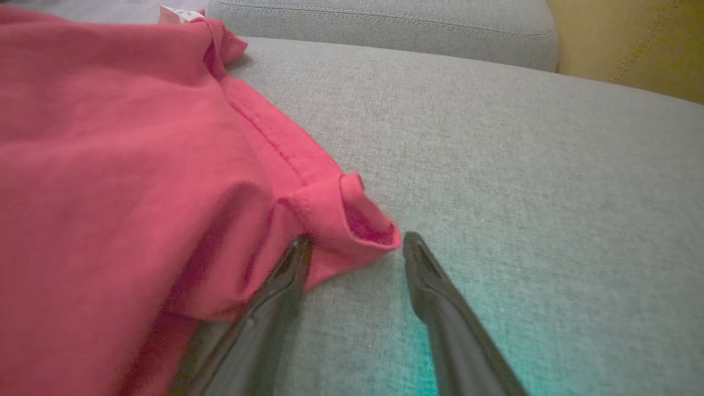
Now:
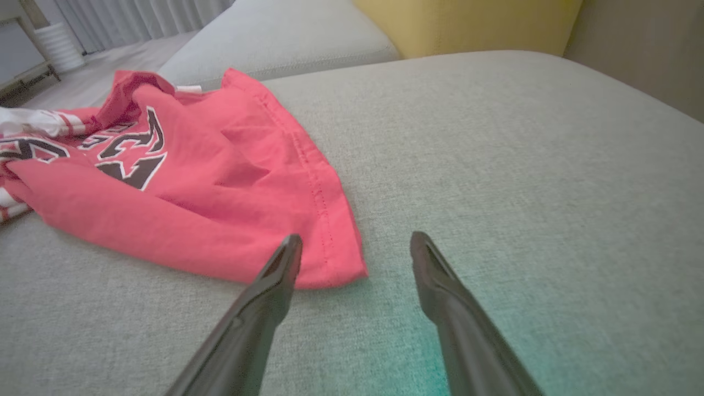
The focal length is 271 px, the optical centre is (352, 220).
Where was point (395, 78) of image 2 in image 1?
[608, 155]
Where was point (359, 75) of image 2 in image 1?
[543, 116]
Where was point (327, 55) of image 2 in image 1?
[463, 21]
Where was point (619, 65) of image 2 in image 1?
out of view
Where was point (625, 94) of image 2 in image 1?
out of view
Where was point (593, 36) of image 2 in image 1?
out of view
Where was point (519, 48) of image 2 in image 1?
out of view
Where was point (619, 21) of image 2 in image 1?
out of view
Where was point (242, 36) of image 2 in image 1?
out of view
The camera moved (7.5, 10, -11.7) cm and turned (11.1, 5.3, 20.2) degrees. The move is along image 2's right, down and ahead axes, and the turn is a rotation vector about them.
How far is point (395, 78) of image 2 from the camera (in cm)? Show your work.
Same point in image 1: (608, 155)
Lens distortion: too large to triangulate
Depth by eye ≈ 29.7 cm
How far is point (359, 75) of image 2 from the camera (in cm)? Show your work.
Same point in image 1: (543, 116)
Lens distortion: small
With the camera's turn undone = (543, 116) rotated by (-11.1, -5.3, -20.2) degrees = (464, 128)
Parallax in x = 464 - 359 = 105 px
Pixels from centre = 464 - 352 = 112 px
Depth = (focal length × move right - pixels from centre × move ahead) / parallax = (271 × 7.5 - 112 × (-11.7)) / 105 = (2032.5 - (-1310.4)) / 105 = 3342.9 / 105 = 31.8 cm
